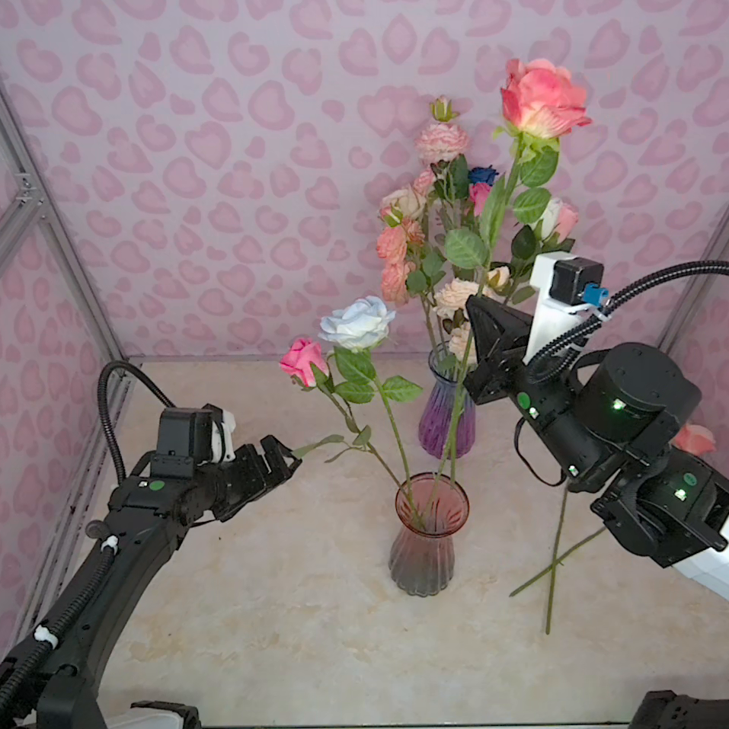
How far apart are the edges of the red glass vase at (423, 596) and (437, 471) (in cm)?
21.6
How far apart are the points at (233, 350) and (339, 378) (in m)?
0.63
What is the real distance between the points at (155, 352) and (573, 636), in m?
0.99
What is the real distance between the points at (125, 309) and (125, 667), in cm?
68.7
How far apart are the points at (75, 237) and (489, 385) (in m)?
0.88
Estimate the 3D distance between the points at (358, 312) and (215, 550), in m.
0.52
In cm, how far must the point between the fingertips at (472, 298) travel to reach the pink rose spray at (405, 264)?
29.6
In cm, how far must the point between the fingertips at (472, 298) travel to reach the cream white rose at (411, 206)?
35.1
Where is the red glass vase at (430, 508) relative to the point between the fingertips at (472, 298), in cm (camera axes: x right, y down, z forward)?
-1.1, 25.3, 25.0
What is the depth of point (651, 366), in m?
0.41
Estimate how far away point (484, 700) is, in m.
0.80
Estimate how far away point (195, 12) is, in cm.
79.0
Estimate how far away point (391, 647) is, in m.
0.85
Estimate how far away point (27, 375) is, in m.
0.96
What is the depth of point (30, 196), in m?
0.92
